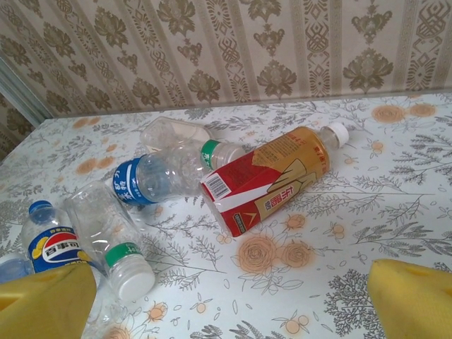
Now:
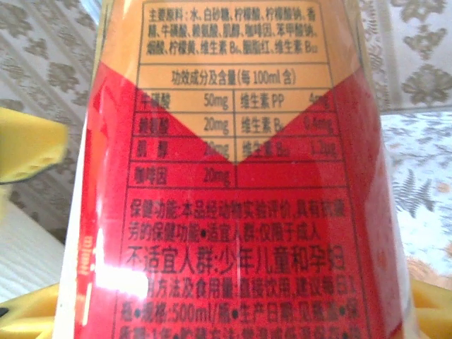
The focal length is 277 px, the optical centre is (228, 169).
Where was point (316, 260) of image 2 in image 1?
moved
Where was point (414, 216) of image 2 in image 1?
hidden
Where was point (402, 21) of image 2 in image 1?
[250, 18]
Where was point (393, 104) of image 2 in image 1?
[252, 96]
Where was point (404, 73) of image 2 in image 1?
[257, 67]
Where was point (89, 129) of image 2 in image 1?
moved
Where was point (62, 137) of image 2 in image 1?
out of view
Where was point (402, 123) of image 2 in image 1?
[258, 113]
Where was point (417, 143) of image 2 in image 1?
[268, 131]
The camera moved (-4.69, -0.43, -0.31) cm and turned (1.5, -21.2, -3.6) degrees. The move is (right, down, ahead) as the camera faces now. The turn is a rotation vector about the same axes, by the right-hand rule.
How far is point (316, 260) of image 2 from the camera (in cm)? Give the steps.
Same point in image 1: it moved, so can't triangulate
Estimated depth: about 5.4 cm
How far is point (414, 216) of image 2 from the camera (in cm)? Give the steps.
Same point in image 1: hidden, so can't triangulate
Estimated depth: about 30.7 cm
